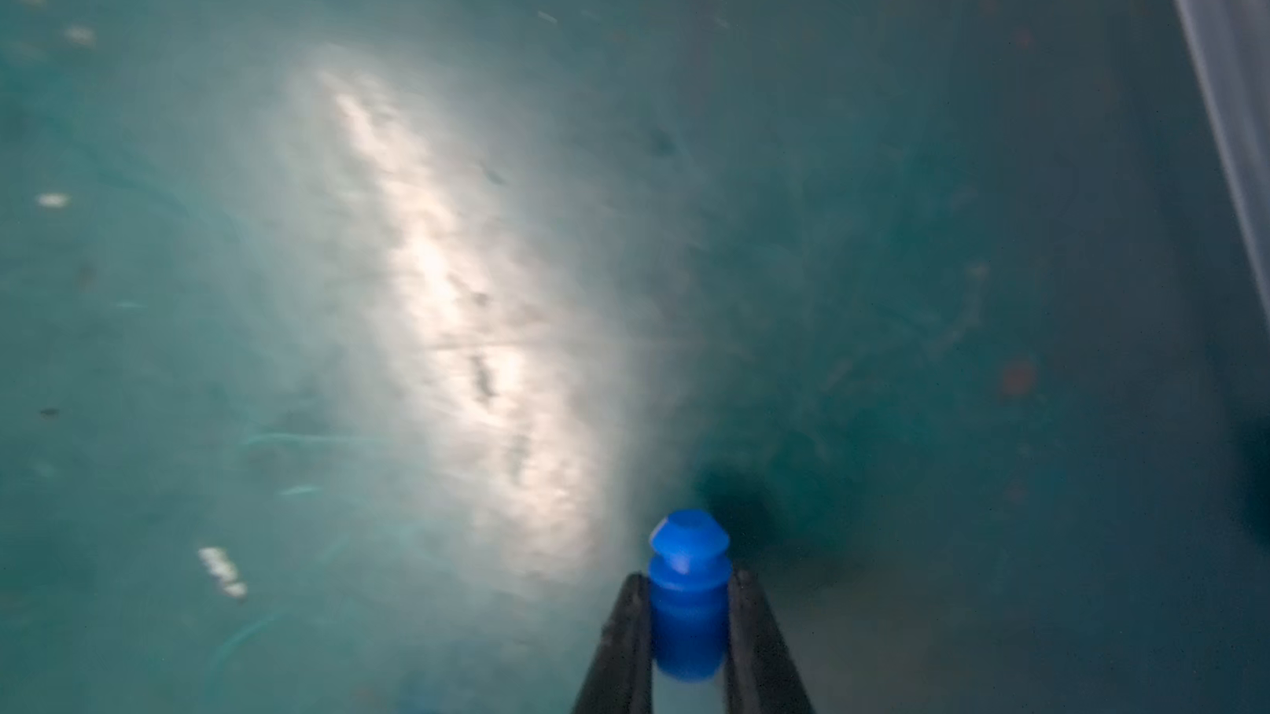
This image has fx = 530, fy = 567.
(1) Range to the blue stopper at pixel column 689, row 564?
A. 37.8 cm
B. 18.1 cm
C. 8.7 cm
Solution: C
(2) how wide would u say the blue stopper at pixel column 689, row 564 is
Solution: 1.3 cm
